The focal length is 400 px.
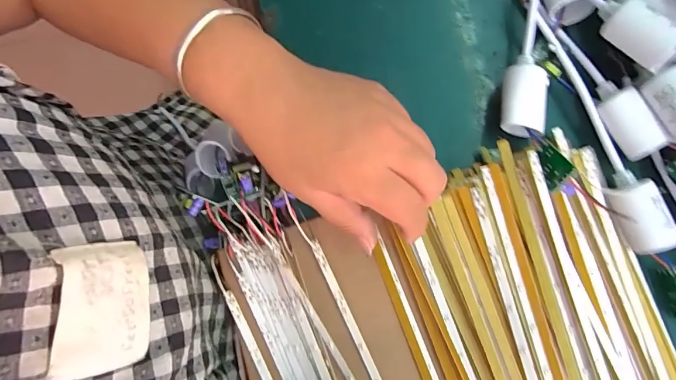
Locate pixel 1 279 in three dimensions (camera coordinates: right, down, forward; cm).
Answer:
(-12.5, 3.4, 15.9)

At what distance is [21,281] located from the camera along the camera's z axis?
0.165 meters

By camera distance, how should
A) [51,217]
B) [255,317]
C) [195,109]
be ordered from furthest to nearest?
[195,109]
[255,317]
[51,217]

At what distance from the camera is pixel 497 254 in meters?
0.240

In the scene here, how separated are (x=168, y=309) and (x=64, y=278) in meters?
0.059

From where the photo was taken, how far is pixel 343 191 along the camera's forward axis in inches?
8.28

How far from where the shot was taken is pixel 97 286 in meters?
0.183

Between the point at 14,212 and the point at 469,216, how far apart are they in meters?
0.229

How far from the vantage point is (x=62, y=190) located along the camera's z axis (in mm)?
189

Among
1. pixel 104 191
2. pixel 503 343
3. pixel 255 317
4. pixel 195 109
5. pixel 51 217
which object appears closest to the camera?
pixel 51 217

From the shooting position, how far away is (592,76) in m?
0.265

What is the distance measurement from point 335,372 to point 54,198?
0.181 meters

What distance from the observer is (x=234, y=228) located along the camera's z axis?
0.284m

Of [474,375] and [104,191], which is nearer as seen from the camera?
[104,191]

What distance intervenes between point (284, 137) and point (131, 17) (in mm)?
118

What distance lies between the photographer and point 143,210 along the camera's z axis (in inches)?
8.77

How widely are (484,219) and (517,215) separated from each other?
2.0 cm

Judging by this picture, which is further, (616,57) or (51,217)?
(616,57)

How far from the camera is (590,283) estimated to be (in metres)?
0.236

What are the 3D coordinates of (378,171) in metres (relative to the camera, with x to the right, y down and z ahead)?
(0.022, -0.010, 0.202)

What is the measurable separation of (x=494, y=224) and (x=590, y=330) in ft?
0.280

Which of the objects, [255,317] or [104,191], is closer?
[104,191]

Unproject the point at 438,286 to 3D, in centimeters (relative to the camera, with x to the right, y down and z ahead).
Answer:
(6.8, 6.5, 26.1)
